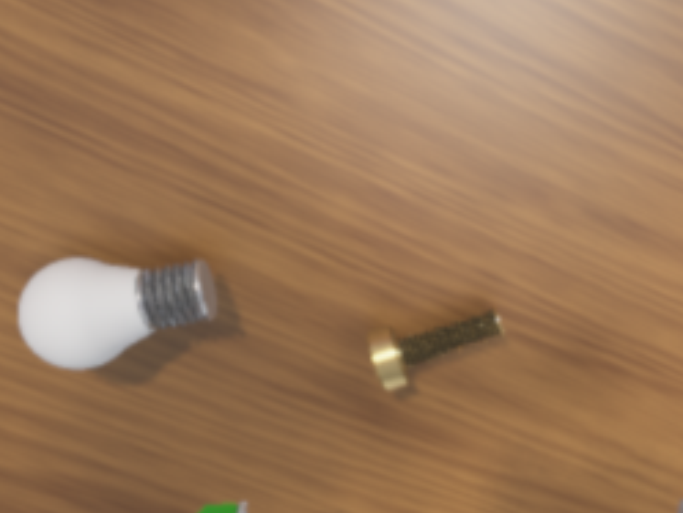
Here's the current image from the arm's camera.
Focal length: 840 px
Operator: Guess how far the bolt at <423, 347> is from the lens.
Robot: 0.196 metres
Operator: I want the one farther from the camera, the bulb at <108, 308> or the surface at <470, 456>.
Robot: the surface at <470, 456>
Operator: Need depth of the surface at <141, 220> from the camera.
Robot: 0.197 metres
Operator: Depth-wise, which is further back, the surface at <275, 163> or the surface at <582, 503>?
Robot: the surface at <582, 503>
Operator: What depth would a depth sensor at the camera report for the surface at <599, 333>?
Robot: 0.206 metres
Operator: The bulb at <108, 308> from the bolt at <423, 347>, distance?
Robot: 0.071 metres
